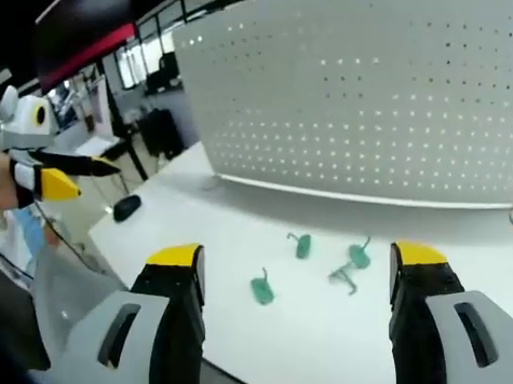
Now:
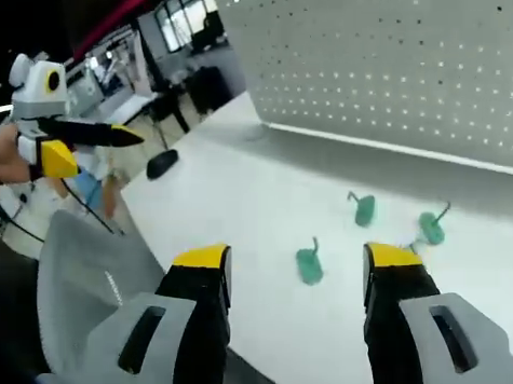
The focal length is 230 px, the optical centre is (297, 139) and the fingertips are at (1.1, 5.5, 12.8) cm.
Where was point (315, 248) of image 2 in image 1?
[265, 276]
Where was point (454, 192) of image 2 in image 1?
[378, 227]
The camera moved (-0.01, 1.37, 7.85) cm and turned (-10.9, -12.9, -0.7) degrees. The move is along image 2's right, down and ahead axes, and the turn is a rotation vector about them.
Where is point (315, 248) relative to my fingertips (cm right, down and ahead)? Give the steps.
Same point in image 1: (265, 276)
Lens distortion: too large to triangulate
Depth by eye ~ 25.2 cm
Right of the camera ~ 2.3 cm
Down from the camera ~ 13.1 cm
From the fingertips = (right, down, depth) - fingertips = (2.3, 13.1, 25.2) - (1.1, 5.5, 12.8) = (1.2, 7.6, 12.4) cm
Would closing now pinch that exact spot? no
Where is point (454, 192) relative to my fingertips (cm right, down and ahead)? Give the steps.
Same point in image 1: (378, 227)
Lens distortion: too large to triangulate
Depth by eye ~ 25.2 cm
Right of the camera ~ 21.3 cm
Down from the camera ~ 7.2 cm
From the fingertips = (right, down, depth) - fingertips = (21.3, 7.2, 25.2) - (1.1, 5.5, 12.8) = (20.2, 1.7, 12.4) cm
Would closing now pinch that exact spot? no
